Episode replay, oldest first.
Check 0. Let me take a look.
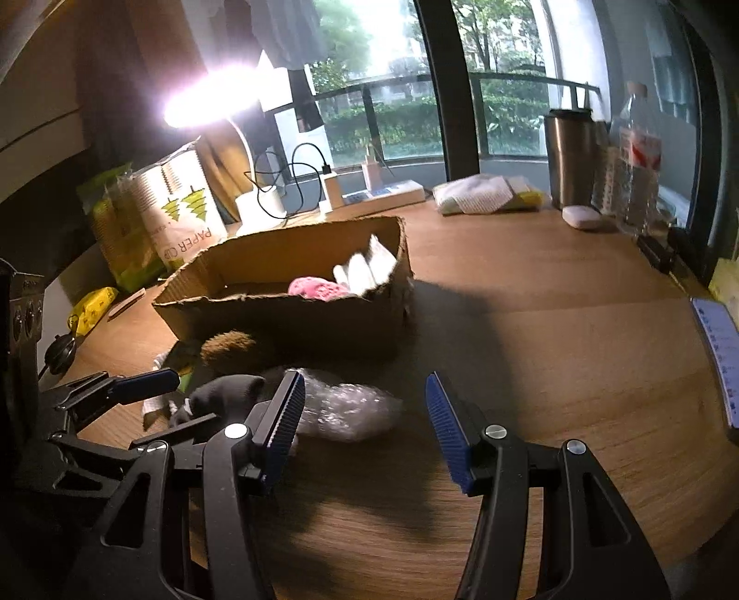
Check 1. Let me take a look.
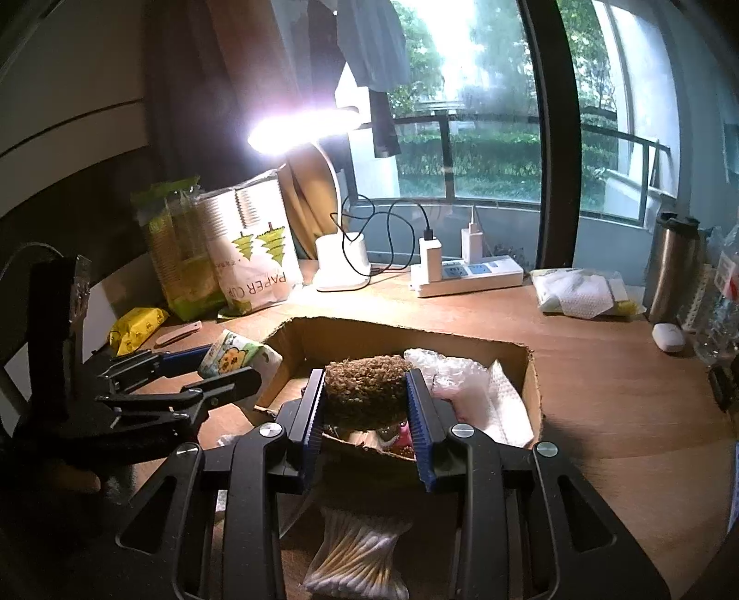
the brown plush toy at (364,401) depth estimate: 11.4 cm
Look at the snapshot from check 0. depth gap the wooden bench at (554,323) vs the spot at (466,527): 9.4 cm
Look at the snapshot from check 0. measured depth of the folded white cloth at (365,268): 25.1 cm
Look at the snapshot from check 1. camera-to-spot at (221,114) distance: 42.4 cm
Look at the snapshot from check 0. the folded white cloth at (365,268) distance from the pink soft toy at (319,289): 4.5 cm
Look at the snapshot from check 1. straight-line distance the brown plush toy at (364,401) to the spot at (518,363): 18.2 cm
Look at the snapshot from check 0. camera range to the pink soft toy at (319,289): 24.6 cm
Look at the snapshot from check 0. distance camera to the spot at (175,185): 39.6 cm
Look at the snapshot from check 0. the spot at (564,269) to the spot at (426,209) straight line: 25.9 cm
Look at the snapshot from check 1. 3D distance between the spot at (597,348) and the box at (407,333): 26.2 cm
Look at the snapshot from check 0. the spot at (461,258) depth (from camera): 31.2 cm
